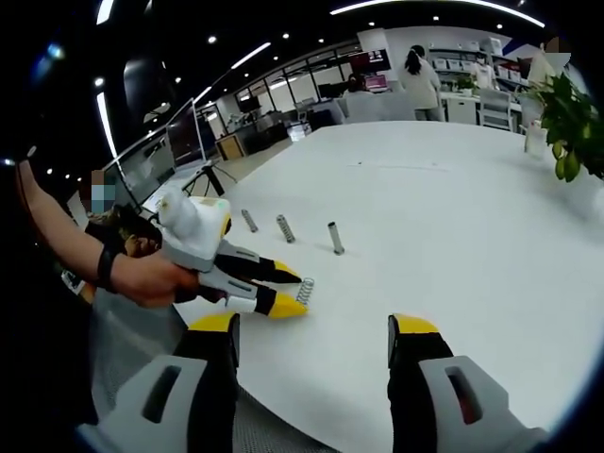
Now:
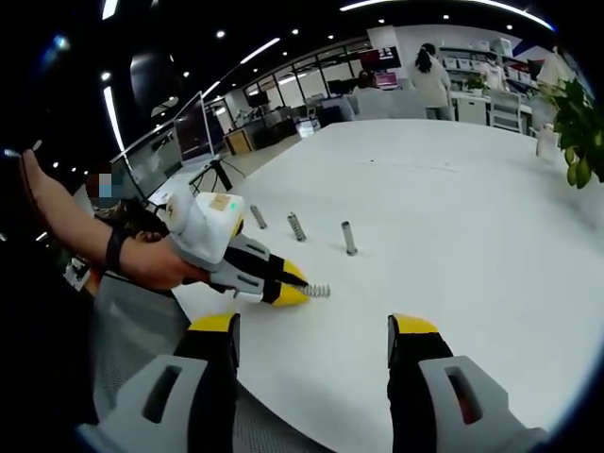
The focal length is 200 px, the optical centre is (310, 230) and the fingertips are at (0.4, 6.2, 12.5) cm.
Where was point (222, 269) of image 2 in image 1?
[213, 271]
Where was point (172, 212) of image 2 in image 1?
[165, 206]
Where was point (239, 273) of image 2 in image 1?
[230, 279]
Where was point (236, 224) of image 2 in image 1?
[224, 221]
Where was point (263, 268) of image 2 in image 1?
[255, 270]
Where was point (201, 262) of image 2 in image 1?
[193, 261]
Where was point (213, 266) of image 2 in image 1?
[205, 264]
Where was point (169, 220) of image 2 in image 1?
[162, 216]
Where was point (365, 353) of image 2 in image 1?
[358, 352]
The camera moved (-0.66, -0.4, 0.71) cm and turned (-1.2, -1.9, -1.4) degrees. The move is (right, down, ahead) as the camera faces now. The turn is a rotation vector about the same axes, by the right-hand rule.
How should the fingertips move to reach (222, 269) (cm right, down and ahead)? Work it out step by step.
Same point in image 1: (213, 271)
Lens distortion: small
With the camera's turn undone = (213, 271) rotated by (1.2, 1.9, 1.4) degrees = (221, 264)
Disparity in y = 264 - 269 = -5 px, too small to triangulate
Depth by eye ≈ 20.6 cm
Right of the camera ≈ -9.8 cm
Down from the camera ≈ 4.4 cm
Offset = (right, down, depth) - fingertips = (-9.8, 4.4, 20.6) - (0.4, 6.2, 12.5) = (-10.2, -1.8, 8.1) cm
Between the fingers? no
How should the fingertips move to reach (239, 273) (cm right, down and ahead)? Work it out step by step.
Same point in image 1: (230, 279)
Lens distortion: small
With the camera's turn undone = (230, 279) rotated by (1.2, 1.9, 1.4) degrees = (237, 272)
Disparity in x = 237 - 239 = -2 px, too small to triangulate
Depth by eye ≈ 21.9 cm
Right of the camera ≈ -8.2 cm
Down from the camera ≈ 5.0 cm
Offset = (right, down, depth) - fingertips = (-8.2, 5.0, 21.9) - (0.4, 6.2, 12.5) = (-8.6, -1.2, 9.4) cm
Between the fingers? no
